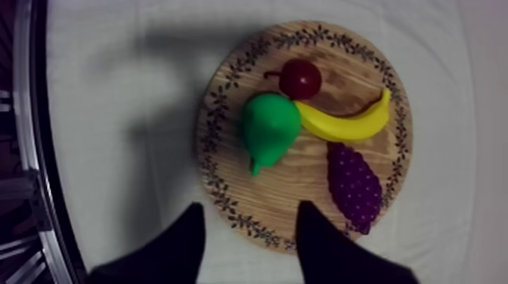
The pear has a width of 0.06 meters.
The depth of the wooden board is 0.35 meters.
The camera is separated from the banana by 0.34 meters.
